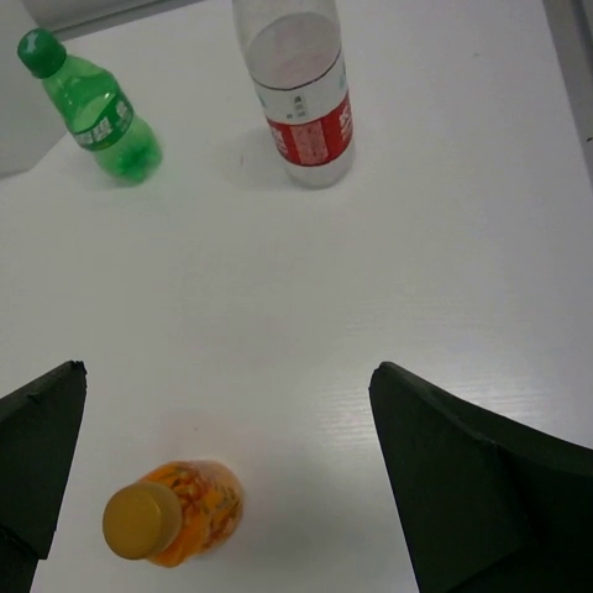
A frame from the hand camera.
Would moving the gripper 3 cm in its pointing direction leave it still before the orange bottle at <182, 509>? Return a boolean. False
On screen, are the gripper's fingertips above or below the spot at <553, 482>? In the 2D image, the gripper's fingertips are above the spot at <553, 482>.
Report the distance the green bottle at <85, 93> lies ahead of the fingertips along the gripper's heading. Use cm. About 30 cm along the axis.
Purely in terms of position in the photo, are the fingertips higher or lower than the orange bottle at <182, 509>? The fingertips are higher in the photo.
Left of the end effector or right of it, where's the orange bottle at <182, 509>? Hmm, left.
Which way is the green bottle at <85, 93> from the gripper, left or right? Left, I think.
